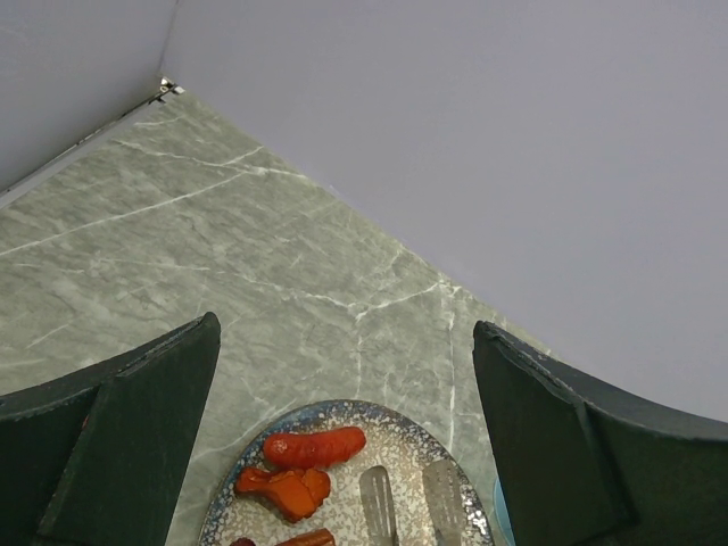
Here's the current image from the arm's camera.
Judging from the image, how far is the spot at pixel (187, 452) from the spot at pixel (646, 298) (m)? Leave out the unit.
0.623
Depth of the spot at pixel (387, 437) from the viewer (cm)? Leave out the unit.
42.5
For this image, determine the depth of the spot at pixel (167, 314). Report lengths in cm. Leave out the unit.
38.6
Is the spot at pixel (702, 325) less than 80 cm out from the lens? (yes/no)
Yes
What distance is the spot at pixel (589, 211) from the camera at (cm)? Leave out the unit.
52.7
